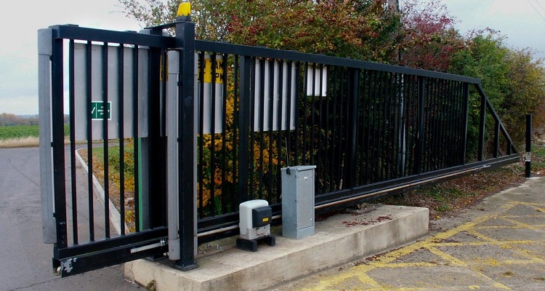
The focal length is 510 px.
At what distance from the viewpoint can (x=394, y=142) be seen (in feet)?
23.6

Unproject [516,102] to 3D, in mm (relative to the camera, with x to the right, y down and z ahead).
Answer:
(7473, -1303, 15492)

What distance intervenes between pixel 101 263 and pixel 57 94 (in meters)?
1.30

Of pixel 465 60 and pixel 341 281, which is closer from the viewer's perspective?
pixel 341 281

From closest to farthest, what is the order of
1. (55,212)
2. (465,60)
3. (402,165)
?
(55,212), (402,165), (465,60)

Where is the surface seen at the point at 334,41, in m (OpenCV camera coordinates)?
(1.01, -1.70, 8.22)

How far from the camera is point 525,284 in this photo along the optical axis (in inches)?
197

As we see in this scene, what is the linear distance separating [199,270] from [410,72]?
449 centimetres

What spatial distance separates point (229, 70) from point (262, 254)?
2.77 metres

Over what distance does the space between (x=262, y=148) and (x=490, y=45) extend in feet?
38.6

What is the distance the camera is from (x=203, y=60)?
14.5ft

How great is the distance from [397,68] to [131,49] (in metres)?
4.09

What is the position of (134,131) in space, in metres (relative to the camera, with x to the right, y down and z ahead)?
(-1.10, -0.11, 4.04)

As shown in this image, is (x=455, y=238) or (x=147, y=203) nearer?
(x=147, y=203)

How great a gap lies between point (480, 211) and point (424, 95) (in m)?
2.46

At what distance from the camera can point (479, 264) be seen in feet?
18.3

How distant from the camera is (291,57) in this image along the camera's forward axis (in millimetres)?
5250

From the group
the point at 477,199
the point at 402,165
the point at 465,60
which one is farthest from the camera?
the point at 465,60

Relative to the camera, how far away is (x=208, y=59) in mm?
4539

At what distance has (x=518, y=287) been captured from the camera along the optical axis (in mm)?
4887

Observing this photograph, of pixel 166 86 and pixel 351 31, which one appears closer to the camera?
pixel 166 86

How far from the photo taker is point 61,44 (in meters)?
3.52

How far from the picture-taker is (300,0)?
8758 mm
